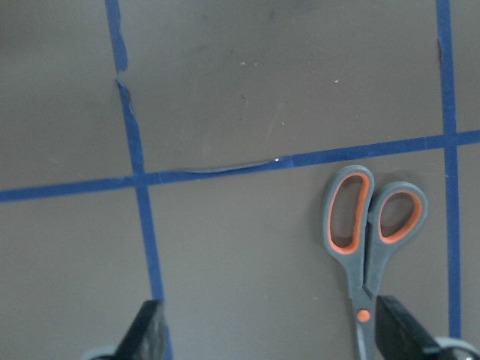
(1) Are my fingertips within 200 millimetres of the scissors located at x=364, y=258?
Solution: yes
